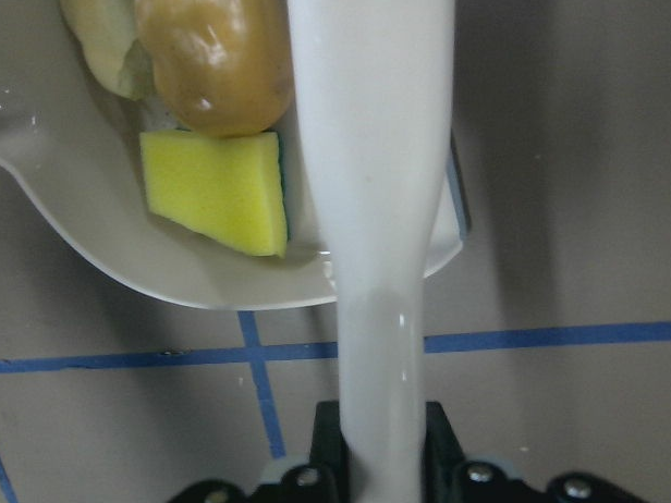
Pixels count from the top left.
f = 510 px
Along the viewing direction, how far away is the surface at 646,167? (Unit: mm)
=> 212 millimeters
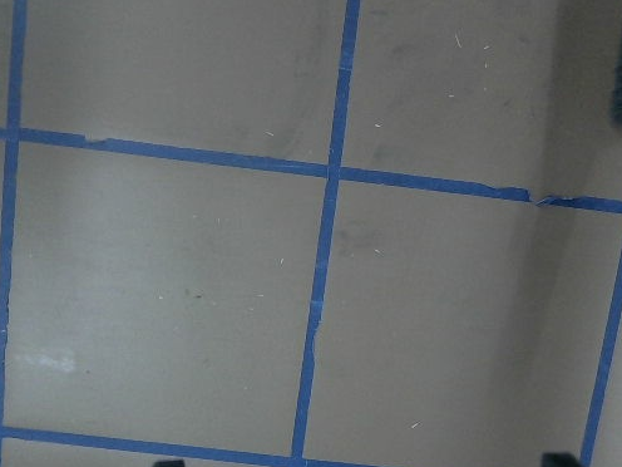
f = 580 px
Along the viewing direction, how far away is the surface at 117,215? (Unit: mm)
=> 450 millimeters
